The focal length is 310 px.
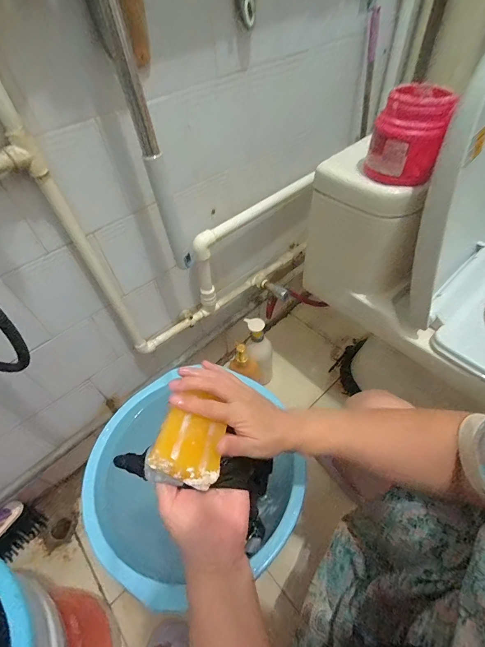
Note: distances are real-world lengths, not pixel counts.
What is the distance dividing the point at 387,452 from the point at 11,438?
2.334 ft

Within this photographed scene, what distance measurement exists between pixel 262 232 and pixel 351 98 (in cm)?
40.3

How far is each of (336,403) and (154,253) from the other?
0.670 meters

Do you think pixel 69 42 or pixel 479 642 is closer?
pixel 479 642

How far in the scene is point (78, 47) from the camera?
37.5cm

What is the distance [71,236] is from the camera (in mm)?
493

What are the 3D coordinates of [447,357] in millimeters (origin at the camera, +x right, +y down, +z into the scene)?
(361, 59, 548)

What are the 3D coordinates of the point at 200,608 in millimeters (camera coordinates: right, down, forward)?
(-36, 244, 267)

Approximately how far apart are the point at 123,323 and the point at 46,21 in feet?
1.501

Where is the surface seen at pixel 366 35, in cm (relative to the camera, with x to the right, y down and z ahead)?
(28.2, -65.7, 71.2)

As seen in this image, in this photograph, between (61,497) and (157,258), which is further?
(61,497)

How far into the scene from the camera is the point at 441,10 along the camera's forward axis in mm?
740

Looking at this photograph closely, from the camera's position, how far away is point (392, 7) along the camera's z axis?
2.327ft

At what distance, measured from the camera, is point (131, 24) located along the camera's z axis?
0.406 metres

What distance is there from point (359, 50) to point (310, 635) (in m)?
1.129

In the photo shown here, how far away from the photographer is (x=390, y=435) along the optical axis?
1.211ft

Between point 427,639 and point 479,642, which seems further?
point 427,639

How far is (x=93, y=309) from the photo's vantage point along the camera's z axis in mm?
611

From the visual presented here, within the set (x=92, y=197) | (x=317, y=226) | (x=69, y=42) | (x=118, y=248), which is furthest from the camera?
(x=317, y=226)

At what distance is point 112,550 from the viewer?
0.427 metres

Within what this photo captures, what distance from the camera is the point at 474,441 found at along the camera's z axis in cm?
31.6

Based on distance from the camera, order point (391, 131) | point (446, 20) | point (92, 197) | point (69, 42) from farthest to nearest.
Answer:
1. point (446, 20)
2. point (92, 197)
3. point (391, 131)
4. point (69, 42)

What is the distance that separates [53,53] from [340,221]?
469 mm
